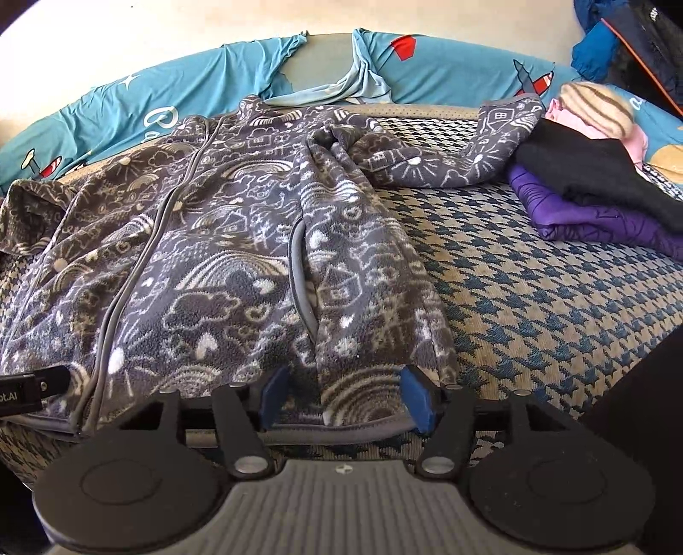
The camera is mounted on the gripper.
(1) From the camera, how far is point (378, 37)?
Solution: About 18 inches from the camera.
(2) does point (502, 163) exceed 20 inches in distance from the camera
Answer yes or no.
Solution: No
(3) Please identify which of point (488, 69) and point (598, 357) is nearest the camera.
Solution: Point (598, 357).
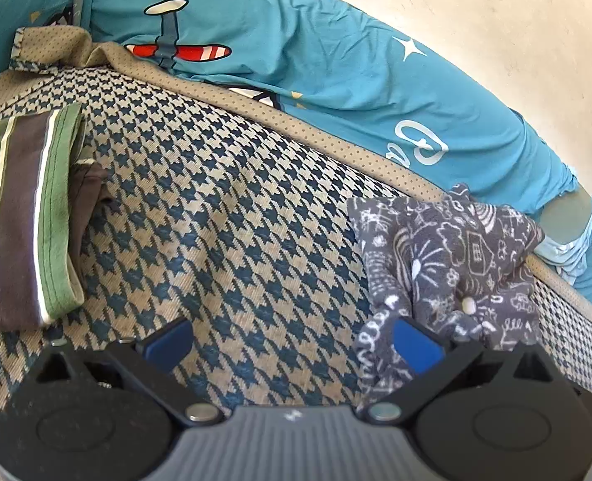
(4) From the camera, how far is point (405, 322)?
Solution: About 5 inches from the camera.
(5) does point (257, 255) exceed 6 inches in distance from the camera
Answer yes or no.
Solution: Yes
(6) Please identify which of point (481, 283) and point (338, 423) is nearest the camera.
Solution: Point (338, 423).
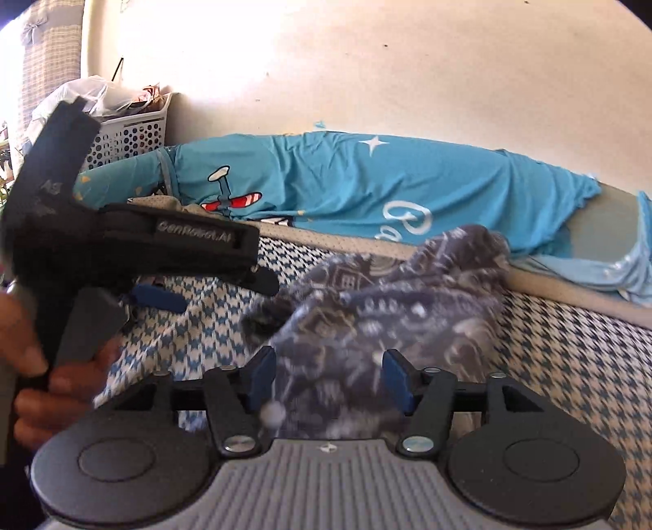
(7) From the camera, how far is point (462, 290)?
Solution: About 10 inches from the camera.
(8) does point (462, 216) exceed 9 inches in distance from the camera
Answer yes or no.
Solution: Yes
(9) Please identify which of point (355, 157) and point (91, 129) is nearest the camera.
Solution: Point (91, 129).
